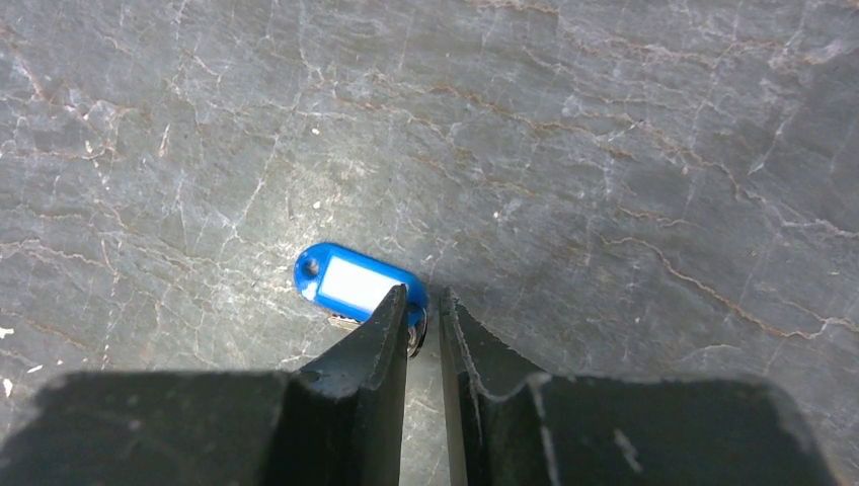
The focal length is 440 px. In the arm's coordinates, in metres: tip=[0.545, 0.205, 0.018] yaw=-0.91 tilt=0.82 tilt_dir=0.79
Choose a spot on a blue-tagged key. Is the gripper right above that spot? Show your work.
Blue-tagged key: pixel (344, 280)
Where the gripper would land: (424, 291)
Gap right in the image ≈ -0.028 m
Gap up in the image ≈ 0.004 m
Image right, in the arm's axes = (cos(yaw), sin(yaw)) = (cos(-0.91), sin(-0.91)) = (0.614, -0.790)
Image up, in the arm's axes = (-sin(yaw), cos(yaw)) = (0.790, 0.614)
Move = gap right * image right + gap up * image up = -0.028 * (0.614, -0.790) + 0.004 * (0.790, 0.614) = (-0.014, 0.025) m
New position = tip + move = (0.545, 0.205) + (-0.014, 0.025) = (0.531, 0.230) m
Length of the move = sqrt((-0.014)^2 + 0.025^2) = 0.029 m
Lined up (within 0.02 m)? 0.029 >= 0.02, so no
